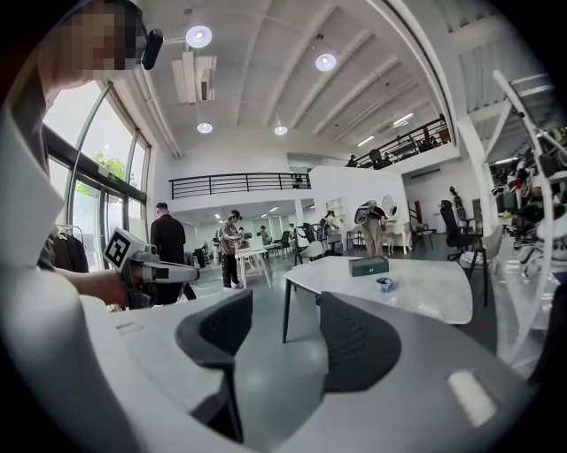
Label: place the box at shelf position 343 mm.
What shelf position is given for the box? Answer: 343 mm
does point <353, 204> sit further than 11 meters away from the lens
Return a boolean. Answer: False
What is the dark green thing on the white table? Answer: A box
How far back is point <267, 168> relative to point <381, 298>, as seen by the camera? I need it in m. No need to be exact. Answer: About 5.6 meters
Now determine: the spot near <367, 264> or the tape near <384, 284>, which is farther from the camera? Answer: The spot near <367, 264>
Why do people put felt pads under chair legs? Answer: Felt pads stop chair legs from scratching the floor and make them quieter to move.
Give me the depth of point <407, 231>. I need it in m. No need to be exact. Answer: About 2.8 meters
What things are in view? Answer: There are people, white tables, chairs, a green box, large windows, ceiling lights, a railing and a cluttered rack.
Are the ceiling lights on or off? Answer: On
